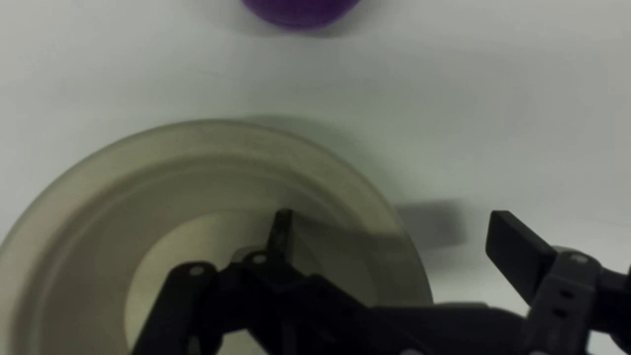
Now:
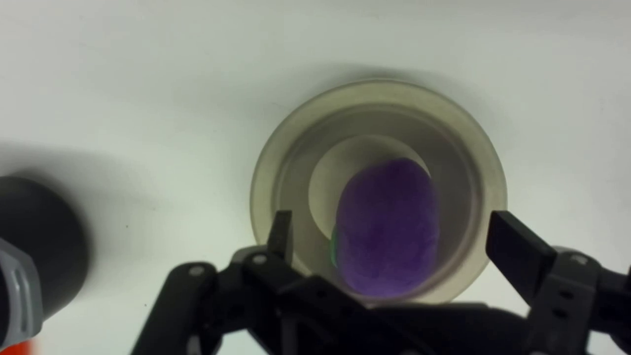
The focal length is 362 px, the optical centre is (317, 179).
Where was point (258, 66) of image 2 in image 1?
[162, 20]
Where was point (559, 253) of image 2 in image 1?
on the gripper
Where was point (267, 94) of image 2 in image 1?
[180, 58]
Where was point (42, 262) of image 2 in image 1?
out of view
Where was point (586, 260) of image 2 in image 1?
on the gripper
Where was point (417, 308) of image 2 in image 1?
on the gripper
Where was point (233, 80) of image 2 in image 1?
[125, 42]
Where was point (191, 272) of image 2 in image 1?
on the gripper
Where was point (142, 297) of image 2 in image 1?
out of view
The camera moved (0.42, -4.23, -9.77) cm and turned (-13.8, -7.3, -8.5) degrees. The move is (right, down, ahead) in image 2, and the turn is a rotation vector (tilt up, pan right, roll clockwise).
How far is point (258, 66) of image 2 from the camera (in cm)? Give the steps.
In image 1: (162, 20)
Lens distortion: small
Without the rotation = (162, 20) rotated by (13.8, 7.3, 8.5) degrees = (229, -110)
Shift in y = -110 - 66 = -176 px
Pixels from centre = -110 - 179 = -289 px
Depth = (focal length * move down - pixels from centre * move ahead) / shift = (362 * (-4.23) - (-289) * (-9.77)) / (-176) = (-1531.26 - 2823.53) / (-176) = -4354.79 / (-176) = 24.7 cm
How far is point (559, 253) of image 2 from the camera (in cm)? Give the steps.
In image 1: it moves with the camera, so can't triangulate
Estimated depth ≈ 11.9 cm
